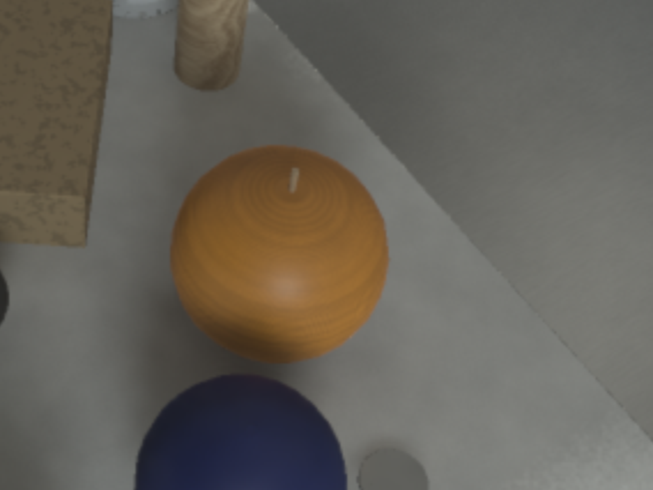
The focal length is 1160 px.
est. distance the spot at pixel 26,415 to the coin at pixel 394,484 (centimeters) ... 13.1
distant one of the spot at pixel 265,454, the coin at pixel 394,484 ... coin at pixel 394,484
measured depth of the spot at pixel 88,146 (centimeters) ... 44.5
3D dist the spot at pixel 88,146 to the spot at pixel 81,26 (centimeters) ... 6.8
depth of the spot at pixel 81,26 (centimeters) ... 48.4
measured depth of the spot at pixel 350,426 (centimeters) ... 42.7
estimated 3D distance, the spot at pixel 290,196 to the spot at pixel 350,426 (centimeters) ... 9.1
distance camera to the spot at pixel 392,286 (centimeters) ... 46.7
